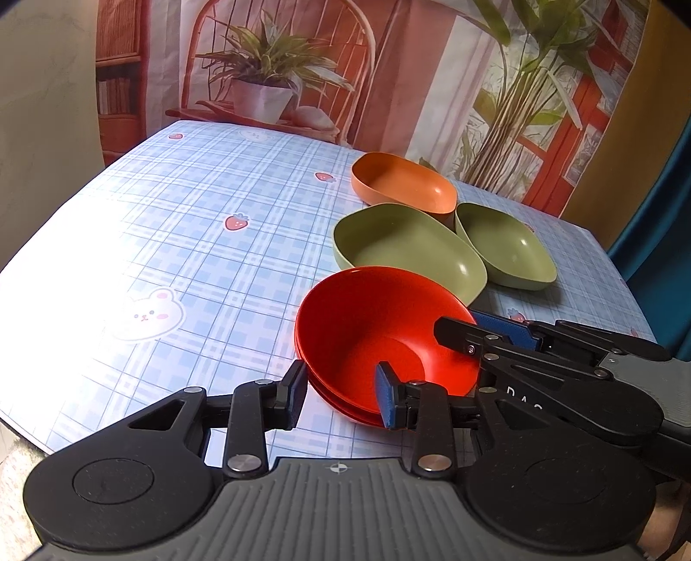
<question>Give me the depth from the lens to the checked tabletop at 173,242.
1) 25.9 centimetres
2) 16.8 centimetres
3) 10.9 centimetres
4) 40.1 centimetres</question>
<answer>1</answer>
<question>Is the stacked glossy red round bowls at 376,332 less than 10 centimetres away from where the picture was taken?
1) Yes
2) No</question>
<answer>2</answer>
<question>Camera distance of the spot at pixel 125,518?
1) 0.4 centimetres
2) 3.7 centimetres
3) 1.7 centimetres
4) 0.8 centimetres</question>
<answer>2</answer>
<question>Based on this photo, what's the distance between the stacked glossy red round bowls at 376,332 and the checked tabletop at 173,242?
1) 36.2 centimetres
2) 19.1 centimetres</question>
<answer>2</answer>
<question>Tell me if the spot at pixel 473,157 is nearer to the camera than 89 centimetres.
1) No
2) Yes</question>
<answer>2</answer>
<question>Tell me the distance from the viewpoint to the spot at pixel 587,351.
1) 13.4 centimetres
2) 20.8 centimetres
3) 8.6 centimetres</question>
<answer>1</answer>
